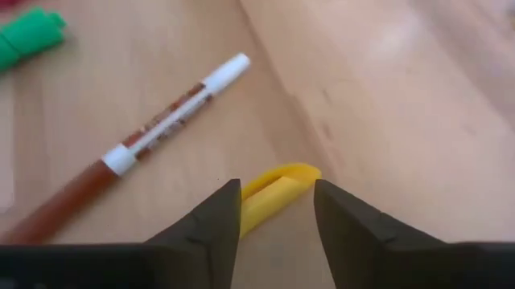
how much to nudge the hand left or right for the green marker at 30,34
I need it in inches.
5.1 in left.
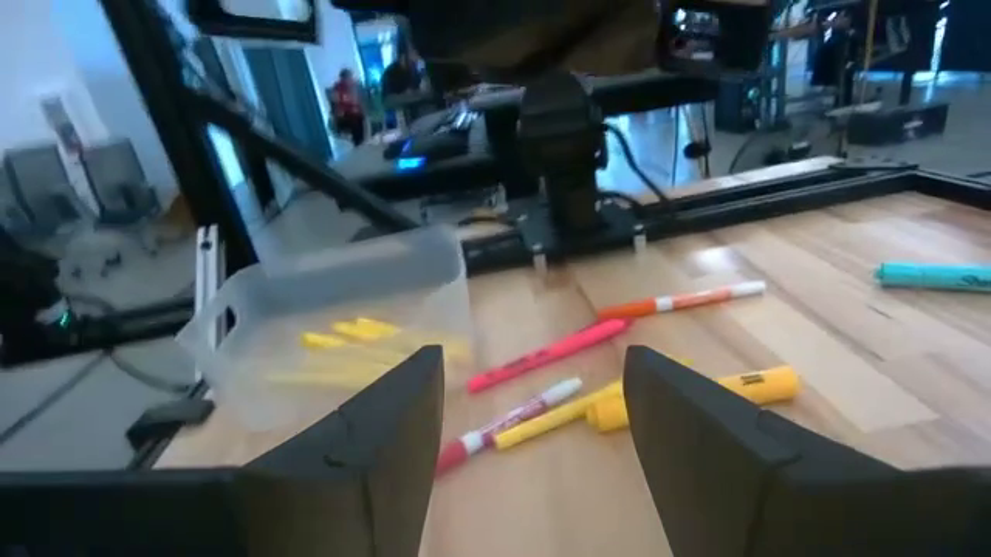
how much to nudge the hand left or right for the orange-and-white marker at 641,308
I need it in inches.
4.3 in right.
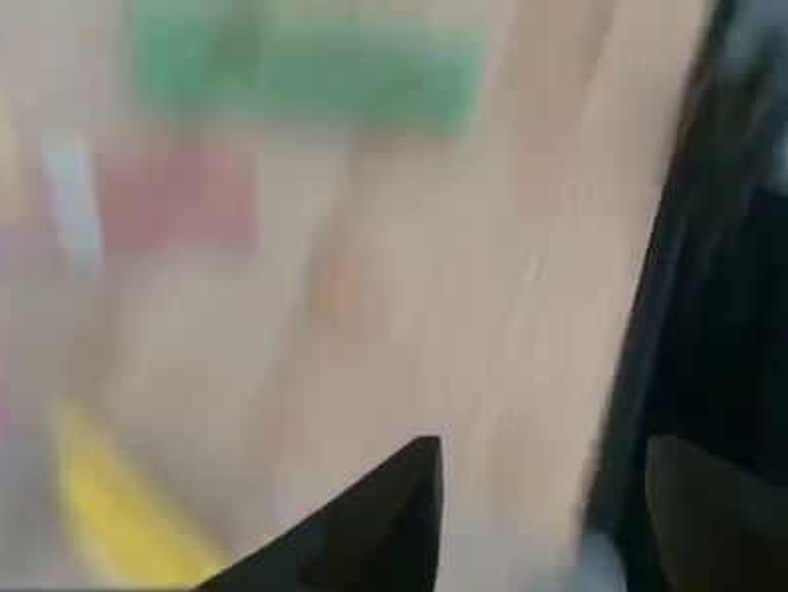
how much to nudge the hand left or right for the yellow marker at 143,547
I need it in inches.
4.9 in left.
